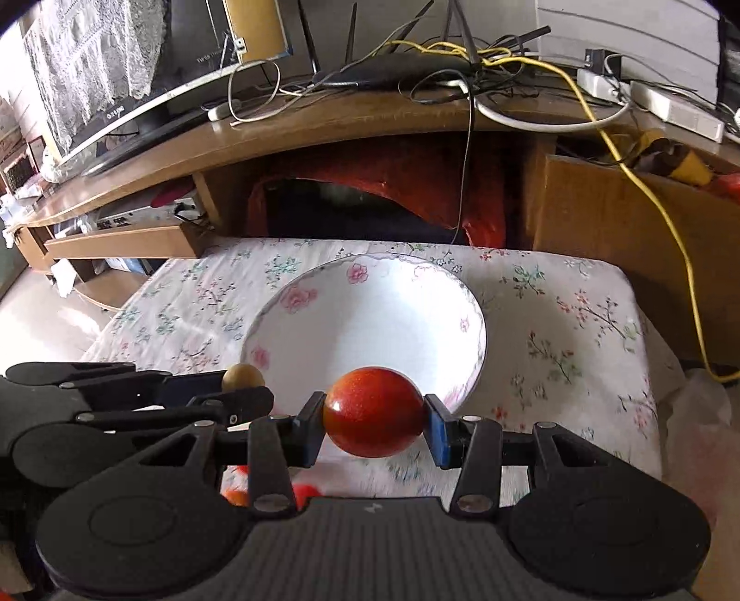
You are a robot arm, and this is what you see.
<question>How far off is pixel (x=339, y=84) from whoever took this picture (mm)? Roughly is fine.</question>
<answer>Pixel (x=339, y=84) sits about 362 mm away.</answer>
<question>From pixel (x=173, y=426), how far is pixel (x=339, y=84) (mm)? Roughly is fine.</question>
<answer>423 mm or so.</answer>
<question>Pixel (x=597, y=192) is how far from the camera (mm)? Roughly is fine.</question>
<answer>The camera is 236 mm from pixel (x=597, y=192).</answer>
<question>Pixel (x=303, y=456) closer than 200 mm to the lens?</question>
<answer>yes</answer>
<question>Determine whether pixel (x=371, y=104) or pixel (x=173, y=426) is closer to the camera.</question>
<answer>Pixel (x=173, y=426) is closer to the camera.</answer>
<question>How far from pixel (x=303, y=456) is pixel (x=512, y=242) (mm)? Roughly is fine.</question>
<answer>About 423 mm apart.</answer>
